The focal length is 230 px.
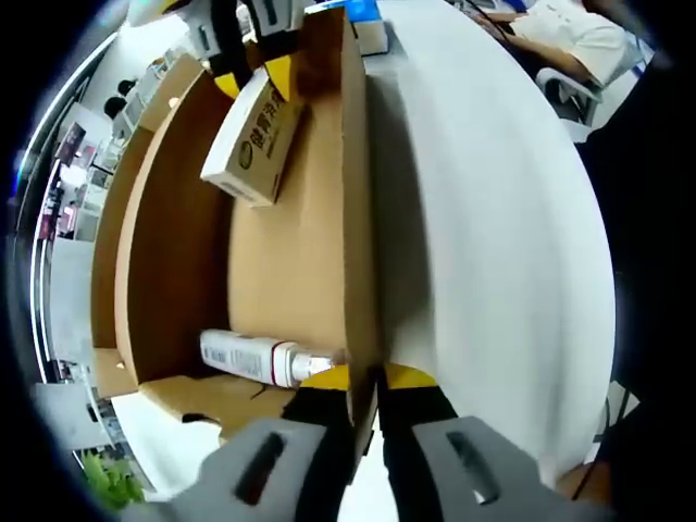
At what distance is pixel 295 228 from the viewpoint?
0.567ft

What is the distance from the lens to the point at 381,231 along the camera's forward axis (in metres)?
0.160

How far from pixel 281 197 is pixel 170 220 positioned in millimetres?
101

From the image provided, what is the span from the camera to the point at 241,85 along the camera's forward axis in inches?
5.18

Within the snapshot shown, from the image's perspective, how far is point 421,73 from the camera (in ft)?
0.591

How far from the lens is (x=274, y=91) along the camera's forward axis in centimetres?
13.9

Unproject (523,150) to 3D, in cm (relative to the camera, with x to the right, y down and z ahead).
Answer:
(14.2, -10.2, 15.0)

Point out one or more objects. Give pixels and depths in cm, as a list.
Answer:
- white table (500,239): 14.5 cm

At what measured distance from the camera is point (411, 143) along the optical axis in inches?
6.61

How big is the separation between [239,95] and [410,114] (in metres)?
0.150

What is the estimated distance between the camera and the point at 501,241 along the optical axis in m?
0.144

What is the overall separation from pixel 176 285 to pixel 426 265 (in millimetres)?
197

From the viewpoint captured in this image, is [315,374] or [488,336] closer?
[315,374]

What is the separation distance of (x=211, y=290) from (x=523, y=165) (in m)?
0.295

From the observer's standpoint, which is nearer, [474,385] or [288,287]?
[474,385]

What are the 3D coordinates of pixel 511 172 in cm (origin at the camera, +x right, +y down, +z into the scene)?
(12.1, -7.6, 14.9)

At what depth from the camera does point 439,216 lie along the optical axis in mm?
155

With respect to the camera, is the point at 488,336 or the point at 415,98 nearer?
the point at 488,336
